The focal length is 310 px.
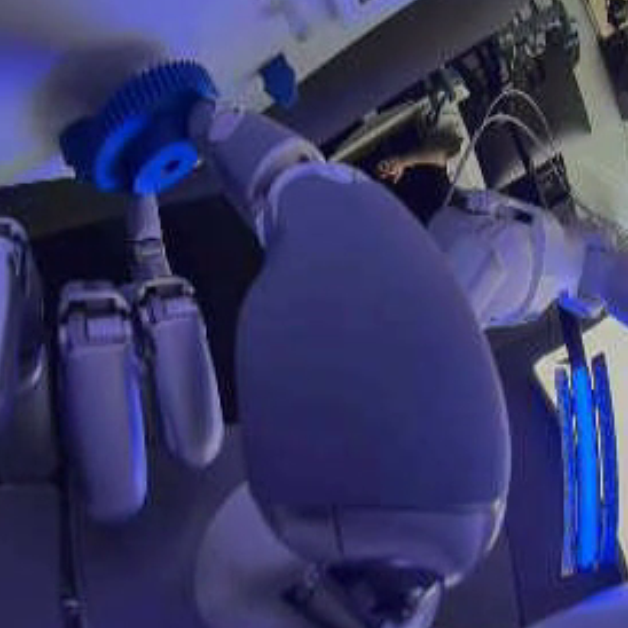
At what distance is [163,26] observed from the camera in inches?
3.37

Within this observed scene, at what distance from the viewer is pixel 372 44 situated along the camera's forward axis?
229 mm

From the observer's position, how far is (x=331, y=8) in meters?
0.14

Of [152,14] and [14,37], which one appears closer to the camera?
[14,37]

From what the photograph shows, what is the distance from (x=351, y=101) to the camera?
1.243 feet

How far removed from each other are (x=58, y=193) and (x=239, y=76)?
0.462 ft

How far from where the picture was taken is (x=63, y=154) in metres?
0.10

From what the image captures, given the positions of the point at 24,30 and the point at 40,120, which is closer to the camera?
the point at 24,30

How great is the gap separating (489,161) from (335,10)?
1400 millimetres

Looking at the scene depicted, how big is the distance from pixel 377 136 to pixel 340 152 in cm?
20.6

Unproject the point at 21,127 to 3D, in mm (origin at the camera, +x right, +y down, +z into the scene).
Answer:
(-111, -56, 74)

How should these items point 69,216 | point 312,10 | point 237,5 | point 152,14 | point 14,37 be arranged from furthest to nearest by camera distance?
point 69,216, point 312,10, point 237,5, point 152,14, point 14,37

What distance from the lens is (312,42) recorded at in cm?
17.0

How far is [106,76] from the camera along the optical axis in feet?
0.29

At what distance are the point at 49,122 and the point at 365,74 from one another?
30.5cm

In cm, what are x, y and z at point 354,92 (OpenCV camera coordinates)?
(5.9, -21.0, 34.4)

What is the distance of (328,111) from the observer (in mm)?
359

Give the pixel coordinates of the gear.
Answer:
(154, 129)
